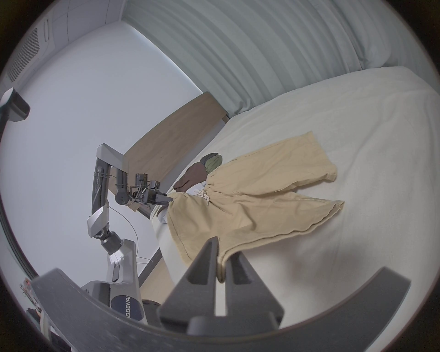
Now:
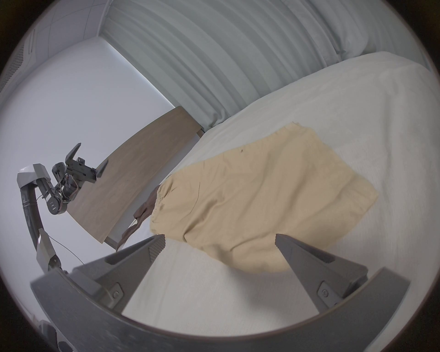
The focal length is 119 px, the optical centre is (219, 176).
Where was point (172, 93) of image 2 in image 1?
[201, 79]
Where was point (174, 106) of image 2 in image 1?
[202, 91]
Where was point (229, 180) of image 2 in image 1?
[264, 162]
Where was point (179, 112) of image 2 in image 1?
[207, 98]
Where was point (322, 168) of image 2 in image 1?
[315, 161]
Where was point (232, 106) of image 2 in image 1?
[257, 96]
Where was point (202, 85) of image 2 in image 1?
[231, 74]
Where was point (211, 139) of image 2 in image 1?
[239, 127]
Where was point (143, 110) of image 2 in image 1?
[173, 94]
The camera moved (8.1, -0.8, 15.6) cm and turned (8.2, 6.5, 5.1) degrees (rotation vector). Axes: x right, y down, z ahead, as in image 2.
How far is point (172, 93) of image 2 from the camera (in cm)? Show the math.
In image 1: (201, 79)
Lens distortion: too large to triangulate
Depth by eye ≈ 111.5 cm
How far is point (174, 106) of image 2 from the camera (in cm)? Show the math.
In image 1: (202, 91)
Lens distortion: too large to triangulate
Depth by eye ≈ 125.8 cm
